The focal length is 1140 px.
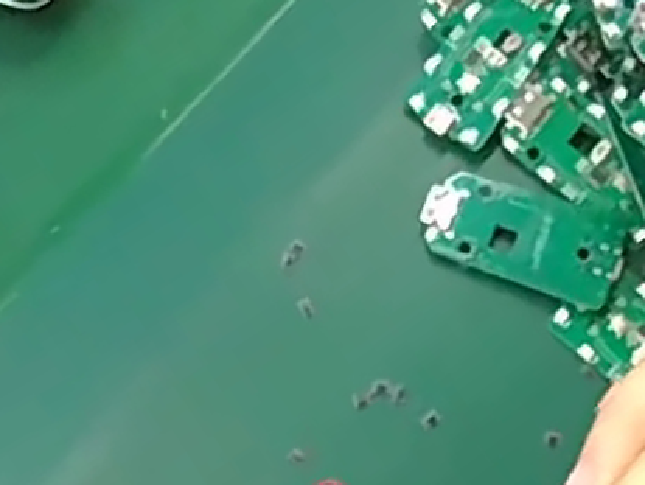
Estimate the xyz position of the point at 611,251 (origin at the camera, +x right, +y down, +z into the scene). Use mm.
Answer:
(91, 3, 355)

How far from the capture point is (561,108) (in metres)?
0.370

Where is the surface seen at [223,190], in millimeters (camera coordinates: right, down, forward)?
(-33, -17, 386)

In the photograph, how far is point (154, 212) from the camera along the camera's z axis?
0.388 m

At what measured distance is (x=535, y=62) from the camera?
0.369 m

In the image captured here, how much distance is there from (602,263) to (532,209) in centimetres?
2.8

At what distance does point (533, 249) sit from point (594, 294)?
2.4 cm

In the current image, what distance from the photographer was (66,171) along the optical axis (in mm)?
400

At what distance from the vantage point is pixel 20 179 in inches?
15.79

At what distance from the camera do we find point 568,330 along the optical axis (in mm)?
353

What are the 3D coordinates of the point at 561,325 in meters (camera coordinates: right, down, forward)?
(0.075, 0.026, 0.354)

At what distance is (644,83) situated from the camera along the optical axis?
342 mm

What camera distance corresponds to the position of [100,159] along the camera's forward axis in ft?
1.308

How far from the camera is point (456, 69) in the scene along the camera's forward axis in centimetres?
37.6
